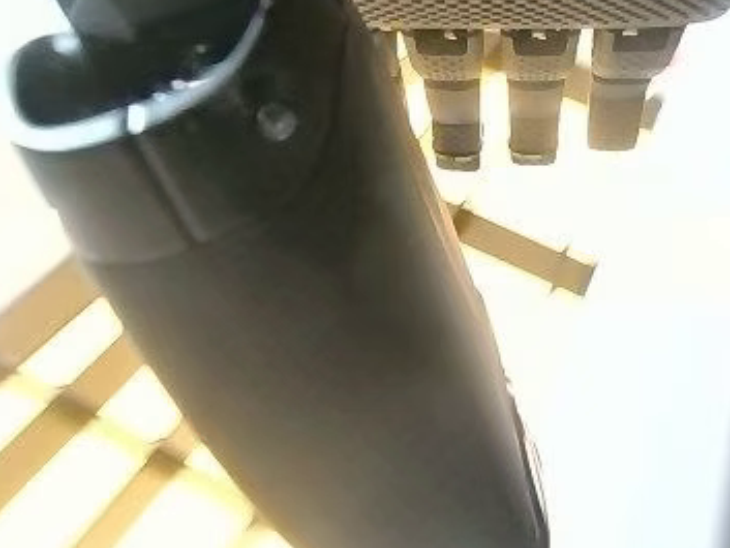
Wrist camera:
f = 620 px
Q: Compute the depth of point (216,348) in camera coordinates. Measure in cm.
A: About 6.6 centimetres.
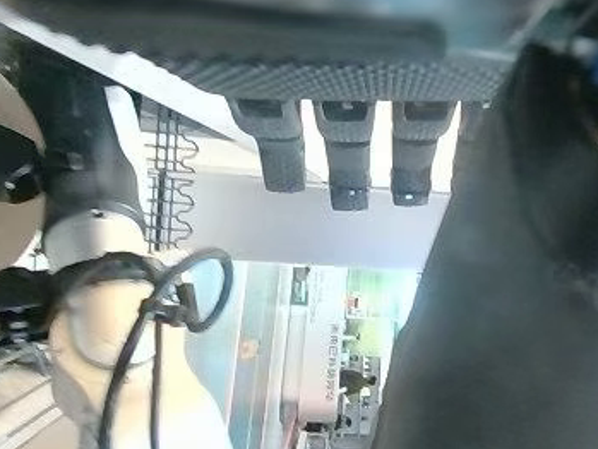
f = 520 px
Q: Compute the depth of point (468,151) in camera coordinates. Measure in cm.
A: About 5.9 centimetres.
